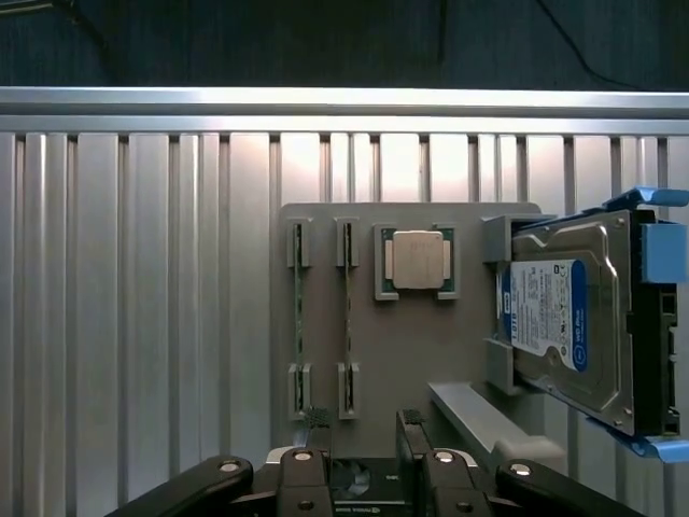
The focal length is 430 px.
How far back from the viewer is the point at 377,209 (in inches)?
13.06

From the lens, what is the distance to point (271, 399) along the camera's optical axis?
0.33 meters

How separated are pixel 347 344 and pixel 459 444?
118mm

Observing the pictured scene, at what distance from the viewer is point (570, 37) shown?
1.25 meters

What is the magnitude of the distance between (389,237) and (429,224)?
0.119 ft

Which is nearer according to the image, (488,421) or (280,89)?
(488,421)

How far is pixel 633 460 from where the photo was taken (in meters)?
0.34

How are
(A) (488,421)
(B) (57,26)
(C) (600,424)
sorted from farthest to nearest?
(B) (57,26) → (A) (488,421) → (C) (600,424)

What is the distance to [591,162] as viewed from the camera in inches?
13.66

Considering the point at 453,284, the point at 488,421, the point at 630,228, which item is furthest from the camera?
the point at 453,284

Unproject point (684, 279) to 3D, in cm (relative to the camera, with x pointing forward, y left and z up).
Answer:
(18.2, -14.8, -0.7)

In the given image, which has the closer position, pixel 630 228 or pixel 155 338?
pixel 630 228

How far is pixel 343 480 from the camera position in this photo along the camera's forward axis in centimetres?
27.5

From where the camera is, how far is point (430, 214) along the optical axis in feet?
1.09

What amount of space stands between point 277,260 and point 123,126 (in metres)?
0.16

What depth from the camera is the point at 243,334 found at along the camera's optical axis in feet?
1.09

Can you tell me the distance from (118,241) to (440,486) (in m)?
0.32

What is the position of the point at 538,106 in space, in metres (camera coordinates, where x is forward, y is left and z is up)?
(0.345, -0.160, 0.129)

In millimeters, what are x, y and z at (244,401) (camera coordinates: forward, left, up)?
(330, 77, -107)

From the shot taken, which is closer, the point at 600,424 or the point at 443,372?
the point at 600,424

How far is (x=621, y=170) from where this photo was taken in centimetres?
34.9

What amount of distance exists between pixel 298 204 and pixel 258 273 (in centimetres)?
6.2

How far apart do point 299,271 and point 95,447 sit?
8.33 inches
